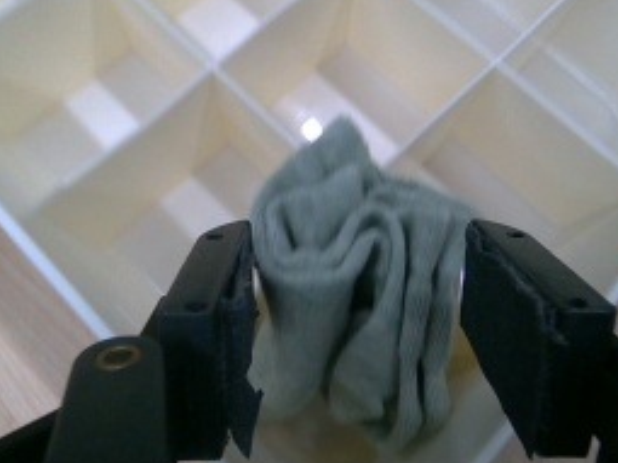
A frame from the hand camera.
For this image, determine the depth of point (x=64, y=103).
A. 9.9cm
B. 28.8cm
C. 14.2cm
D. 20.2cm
D
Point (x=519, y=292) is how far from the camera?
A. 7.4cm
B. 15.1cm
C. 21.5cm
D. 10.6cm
A
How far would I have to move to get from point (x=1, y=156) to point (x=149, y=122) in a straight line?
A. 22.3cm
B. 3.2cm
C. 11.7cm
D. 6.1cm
D
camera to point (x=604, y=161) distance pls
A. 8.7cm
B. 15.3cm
B
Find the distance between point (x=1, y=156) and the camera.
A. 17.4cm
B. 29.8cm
A
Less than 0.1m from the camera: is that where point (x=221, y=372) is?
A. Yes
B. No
A
